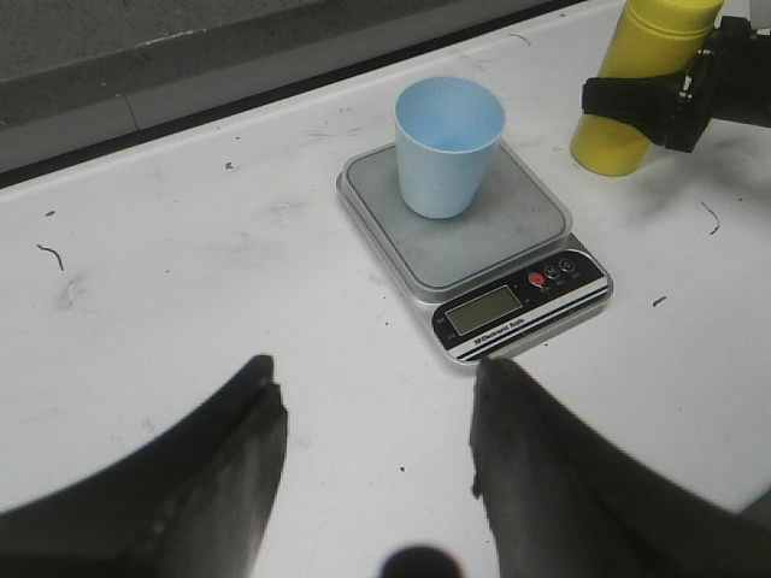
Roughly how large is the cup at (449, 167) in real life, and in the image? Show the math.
Real span ≈ 9.9 cm
Edges: (449, 77), (449, 217)
Span in pixels = 217 - 77 = 140 px
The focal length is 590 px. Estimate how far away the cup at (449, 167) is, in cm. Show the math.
Distance = focal length × real span / span in pixels = 590 × 9.9 / 140 = 41.7 cm
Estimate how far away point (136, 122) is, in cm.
52.2
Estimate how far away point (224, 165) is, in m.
0.520
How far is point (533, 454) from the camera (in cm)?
9.0
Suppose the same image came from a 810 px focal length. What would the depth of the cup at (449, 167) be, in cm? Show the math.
Distance = focal length × real span / span in pixels = 810 × 9.9 / 140 = 57.3 cm
